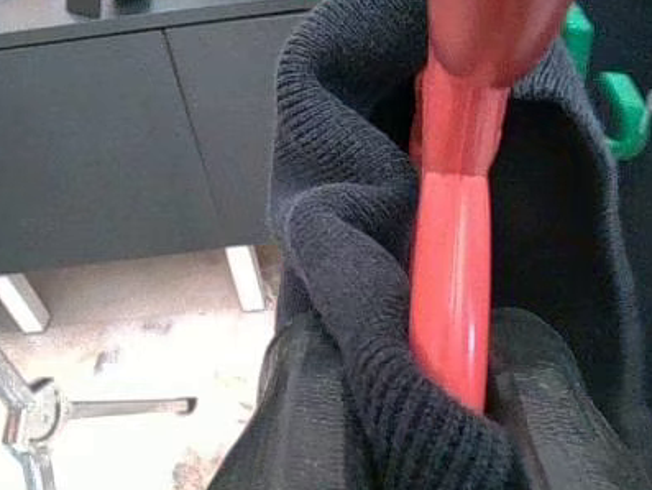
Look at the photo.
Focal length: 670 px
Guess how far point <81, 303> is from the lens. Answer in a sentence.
Point <81, 303> appears at a camera distance of 1.136 m.

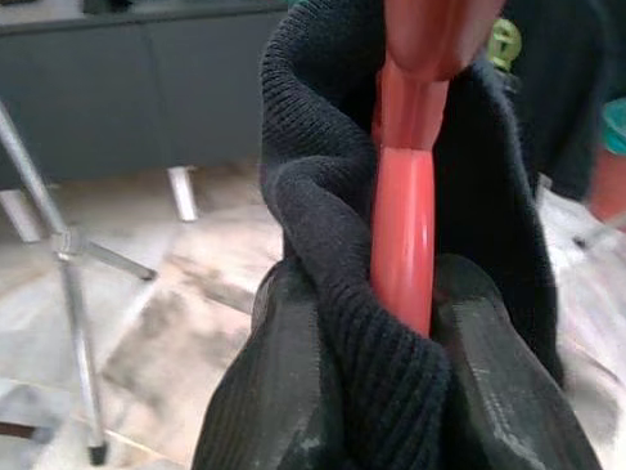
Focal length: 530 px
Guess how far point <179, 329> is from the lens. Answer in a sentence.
Point <179, 329> appears at a camera distance of 1.034 m.

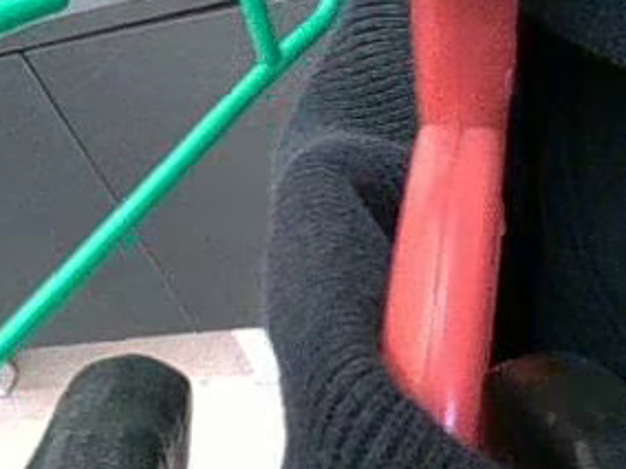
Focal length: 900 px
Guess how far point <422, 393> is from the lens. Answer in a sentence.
Point <422, 393> appears at a camera distance of 0.069 m.

